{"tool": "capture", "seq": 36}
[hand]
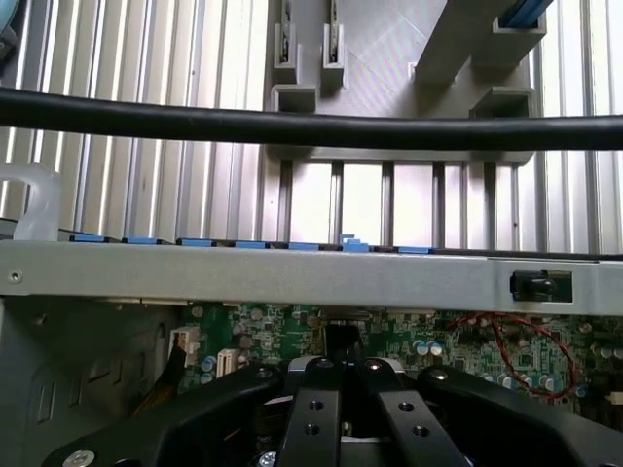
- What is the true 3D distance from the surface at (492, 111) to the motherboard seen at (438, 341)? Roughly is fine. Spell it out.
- seventeen centimetres
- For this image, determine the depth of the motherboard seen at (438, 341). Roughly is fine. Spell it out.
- twenty-six centimetres
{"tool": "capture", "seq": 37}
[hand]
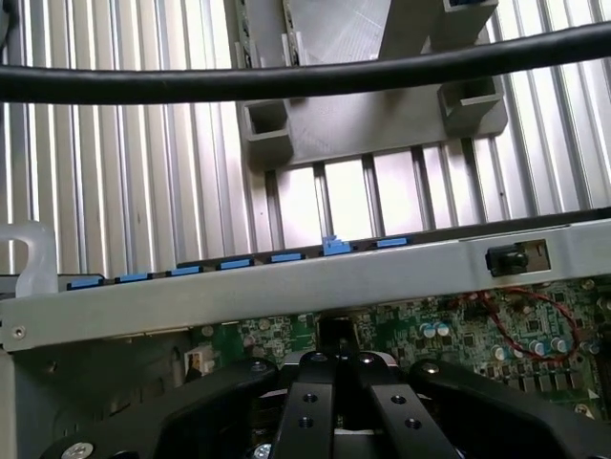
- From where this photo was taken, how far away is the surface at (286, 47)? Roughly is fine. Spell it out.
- twenty-eight centimetres
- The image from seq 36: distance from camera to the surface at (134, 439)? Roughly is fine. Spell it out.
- eight centimetres
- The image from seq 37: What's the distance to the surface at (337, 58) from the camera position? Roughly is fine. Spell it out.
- thirty centimetres
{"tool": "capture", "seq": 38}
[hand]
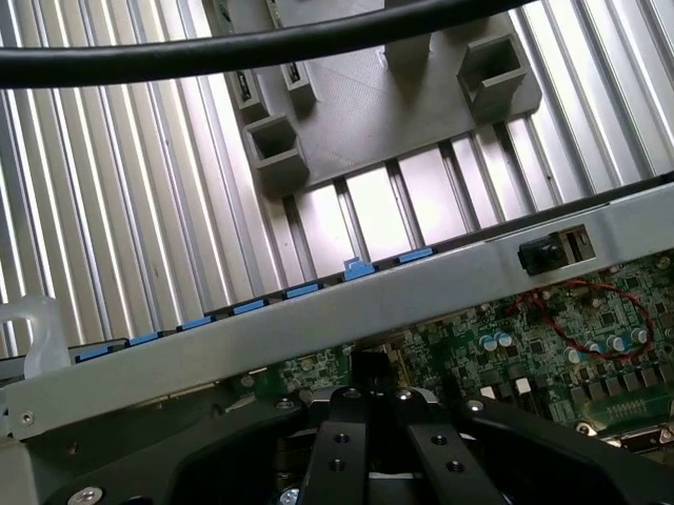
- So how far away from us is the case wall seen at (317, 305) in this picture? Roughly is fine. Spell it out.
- twelve centimetres
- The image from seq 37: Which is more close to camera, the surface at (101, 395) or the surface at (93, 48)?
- the surface at (101, 395)
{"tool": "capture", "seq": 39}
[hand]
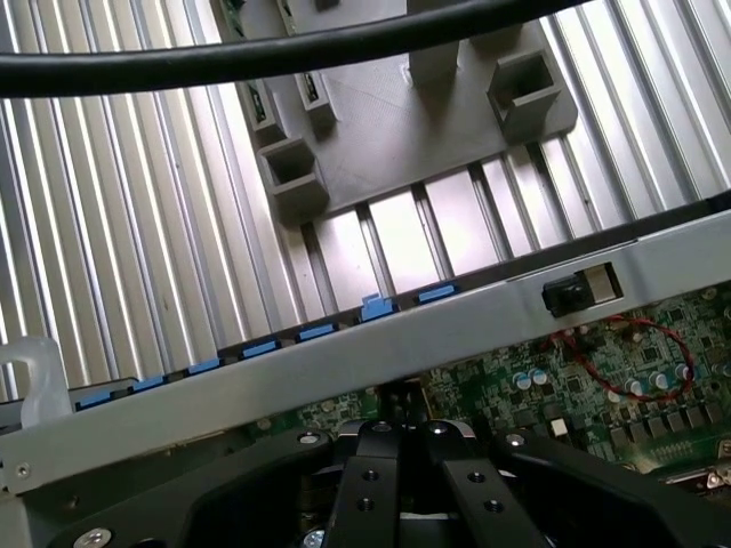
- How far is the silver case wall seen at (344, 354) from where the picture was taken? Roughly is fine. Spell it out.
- twelve centimetres
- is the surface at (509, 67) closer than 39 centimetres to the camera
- yep
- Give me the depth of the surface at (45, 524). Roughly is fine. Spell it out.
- fourteen centimetres
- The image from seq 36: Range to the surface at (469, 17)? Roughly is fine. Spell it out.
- twenty-two centimetres
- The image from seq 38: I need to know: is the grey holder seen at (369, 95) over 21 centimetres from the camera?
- yep
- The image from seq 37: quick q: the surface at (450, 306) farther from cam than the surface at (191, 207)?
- nope
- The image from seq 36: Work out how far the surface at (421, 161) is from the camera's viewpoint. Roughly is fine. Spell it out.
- thirty centimetres
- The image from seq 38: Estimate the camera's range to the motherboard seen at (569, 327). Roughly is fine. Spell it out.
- twenty-five centimetres
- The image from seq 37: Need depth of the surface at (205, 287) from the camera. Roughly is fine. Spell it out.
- twelve centimetres
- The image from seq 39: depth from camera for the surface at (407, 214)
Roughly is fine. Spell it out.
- thirty centimetres
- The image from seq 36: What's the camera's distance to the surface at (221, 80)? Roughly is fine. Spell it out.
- thirty-one centimetres
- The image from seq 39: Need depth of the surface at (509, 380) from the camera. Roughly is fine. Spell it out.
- twenty-six centimetres
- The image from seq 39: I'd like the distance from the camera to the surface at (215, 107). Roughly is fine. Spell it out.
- thirty-two centimetres
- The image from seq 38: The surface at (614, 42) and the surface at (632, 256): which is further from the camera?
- the surface at (614, 42)
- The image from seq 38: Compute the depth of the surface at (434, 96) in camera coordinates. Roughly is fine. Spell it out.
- twenty-nine centimetres
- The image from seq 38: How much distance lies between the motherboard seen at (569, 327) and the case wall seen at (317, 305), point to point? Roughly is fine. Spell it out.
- twenty centimetres
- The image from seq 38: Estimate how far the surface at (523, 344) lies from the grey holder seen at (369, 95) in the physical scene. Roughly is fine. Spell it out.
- twenty centimetres
